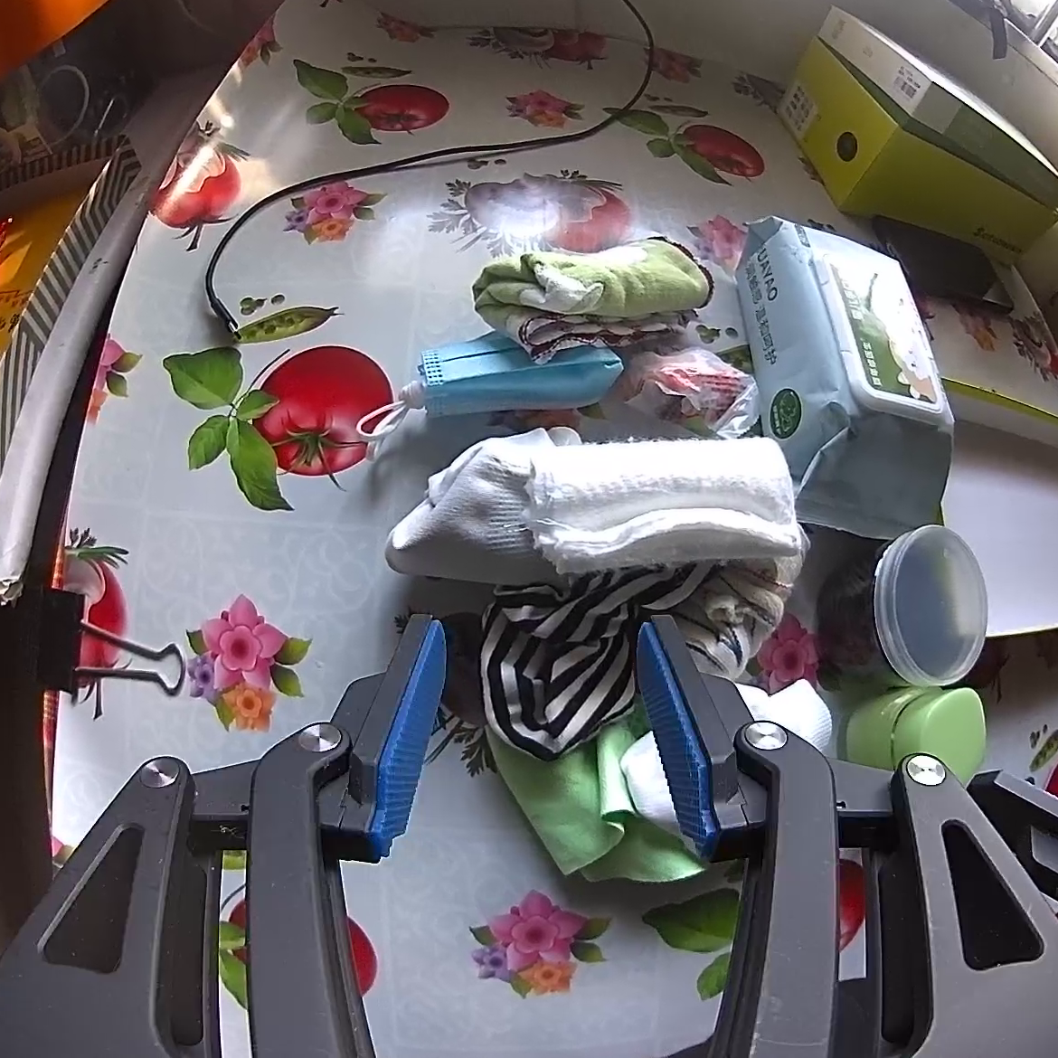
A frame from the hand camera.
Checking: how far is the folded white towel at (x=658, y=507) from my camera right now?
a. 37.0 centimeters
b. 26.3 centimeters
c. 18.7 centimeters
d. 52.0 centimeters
c.
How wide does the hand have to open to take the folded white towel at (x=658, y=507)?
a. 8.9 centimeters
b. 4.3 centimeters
b.
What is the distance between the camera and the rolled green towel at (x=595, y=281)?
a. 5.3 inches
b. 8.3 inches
b.
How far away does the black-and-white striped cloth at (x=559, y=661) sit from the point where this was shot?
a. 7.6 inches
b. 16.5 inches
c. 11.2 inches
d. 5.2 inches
a.
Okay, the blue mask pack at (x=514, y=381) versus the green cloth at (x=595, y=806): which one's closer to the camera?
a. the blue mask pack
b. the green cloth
b.
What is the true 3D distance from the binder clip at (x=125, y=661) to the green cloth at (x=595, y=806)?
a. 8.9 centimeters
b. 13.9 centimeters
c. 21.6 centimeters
c.
